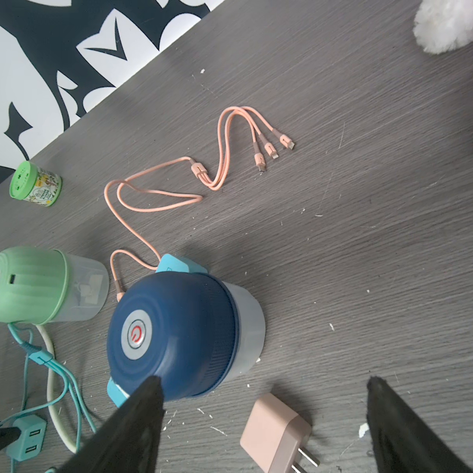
the mint green grinder seen at (41, 286) offset left or right of the gripper:
Left 27 centimetres
approach-axis distance from the jaw tips to the mint green grinder seen at (41, 286):
18 centimetres
